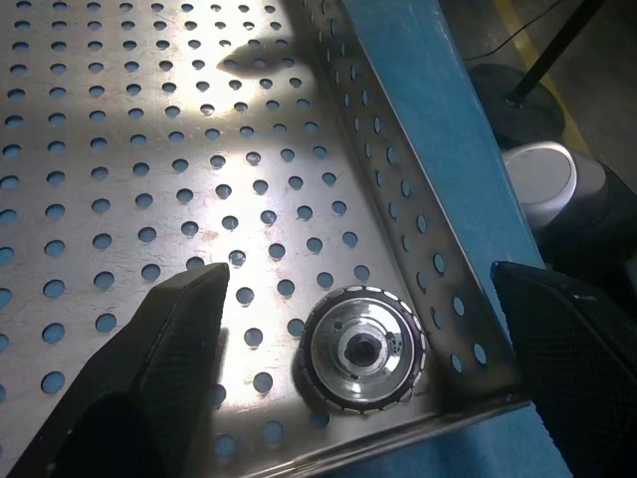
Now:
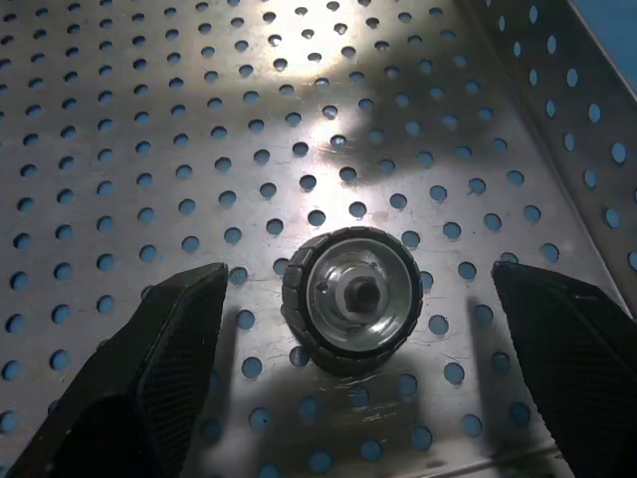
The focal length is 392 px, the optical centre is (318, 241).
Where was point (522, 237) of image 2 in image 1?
[339, 259]
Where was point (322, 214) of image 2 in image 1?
[157, 233]
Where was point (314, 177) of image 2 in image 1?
[153, 198]
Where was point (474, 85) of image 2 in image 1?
[313, 127]
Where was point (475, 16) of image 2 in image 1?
[321, 70]
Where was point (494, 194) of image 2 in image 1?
[319, 221]
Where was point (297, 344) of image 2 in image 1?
hidden
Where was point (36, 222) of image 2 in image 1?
out of view
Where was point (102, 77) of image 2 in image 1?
out of view
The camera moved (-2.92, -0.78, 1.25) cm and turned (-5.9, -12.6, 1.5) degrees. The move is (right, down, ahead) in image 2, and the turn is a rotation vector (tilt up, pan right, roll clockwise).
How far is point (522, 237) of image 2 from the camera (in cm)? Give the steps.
In image 1: (339, 259)
Lens distortion: small
Corrected for the turn = (339, 259) rotated by (5.9, 12.6, -1.5) degrees = (428, 217)
Disparity in x = 428 - 522 = -94 px
Pixels from centre = 428 - 318 = 110 px
Depth = (focal length · move right - pixels from centre · move ahead) / disparity = (392 · (-2.92) - 110 · 1.25) / (-94) = (-1144.64 - 137.5) / (-94) = -1282.14 / (-94) = 13.6 cm
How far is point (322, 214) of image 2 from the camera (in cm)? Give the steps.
In image 1: (157, 233)
Lens distortion: small
Corrected for the turn = (157, 233) rotated by (5.9, 12.6, -1.5) degrees = (249, 197)
Disparity in x = 249 - 322 = -73 px
Pixels from centre = 249 - 318 = -69 px
Depth = (focal length · move right - pixels from centre · move ahead) / disparity = (392 · (-2.92) - (-69) · 1.25) / (-73) = (-1144.64 - (-86.25)) / (-73) = -1058.39 / (-73) = 14.5 cm
